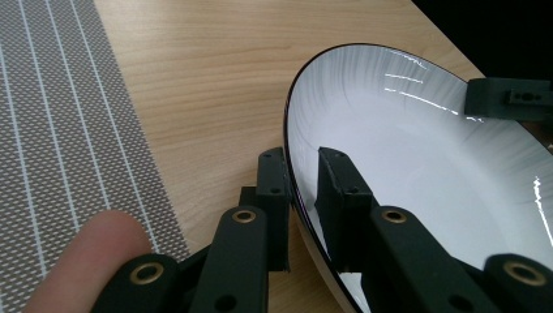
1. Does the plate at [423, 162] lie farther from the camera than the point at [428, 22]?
No.
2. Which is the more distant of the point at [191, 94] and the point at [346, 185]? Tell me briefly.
Farther: the point at [191, 94]
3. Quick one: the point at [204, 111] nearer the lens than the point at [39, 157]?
No.
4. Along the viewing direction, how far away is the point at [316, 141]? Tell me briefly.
16.4 centimeters from the camera.
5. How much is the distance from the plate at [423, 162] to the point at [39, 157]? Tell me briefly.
Around 21.7 centimeters, point to point.
